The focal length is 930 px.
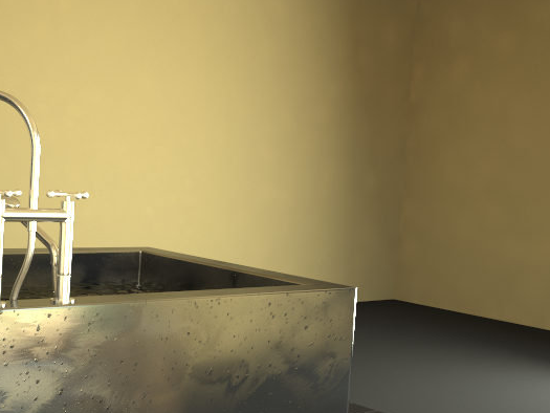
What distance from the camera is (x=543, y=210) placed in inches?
272

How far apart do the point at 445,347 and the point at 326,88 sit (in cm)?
237

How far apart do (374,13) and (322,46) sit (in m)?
0.66

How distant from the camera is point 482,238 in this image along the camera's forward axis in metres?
7.32

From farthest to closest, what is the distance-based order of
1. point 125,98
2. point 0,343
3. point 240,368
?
point 125,98, point 240,368, point 0,343

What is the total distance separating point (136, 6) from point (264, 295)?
400 centimetres

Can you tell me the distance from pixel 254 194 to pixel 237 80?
0.84 meters

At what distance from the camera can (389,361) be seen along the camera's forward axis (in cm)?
535

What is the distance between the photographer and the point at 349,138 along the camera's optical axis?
7.46m

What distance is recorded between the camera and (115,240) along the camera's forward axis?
6077mm

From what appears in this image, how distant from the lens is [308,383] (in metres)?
2.58

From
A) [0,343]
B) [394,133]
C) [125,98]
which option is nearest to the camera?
[0,343]

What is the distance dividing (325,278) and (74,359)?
17.7 ft

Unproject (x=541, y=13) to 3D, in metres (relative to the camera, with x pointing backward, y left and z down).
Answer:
(-6.97, -2.01, -1.46)

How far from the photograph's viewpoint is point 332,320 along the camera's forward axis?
263 centimetres

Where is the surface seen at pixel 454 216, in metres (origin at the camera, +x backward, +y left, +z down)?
(-7.53, -1.46, 0.08)

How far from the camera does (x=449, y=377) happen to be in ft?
16.4

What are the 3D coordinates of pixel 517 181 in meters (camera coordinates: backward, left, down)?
(-7.09, -1.86, -0.19)

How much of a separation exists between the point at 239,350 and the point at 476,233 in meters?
5.24

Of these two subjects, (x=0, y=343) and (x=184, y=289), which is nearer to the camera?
(x=0, y=343)

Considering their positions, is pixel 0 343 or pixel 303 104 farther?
pixel 303 104

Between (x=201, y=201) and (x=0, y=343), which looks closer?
(x=0, y=343)

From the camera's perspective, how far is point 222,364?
93.3 inches
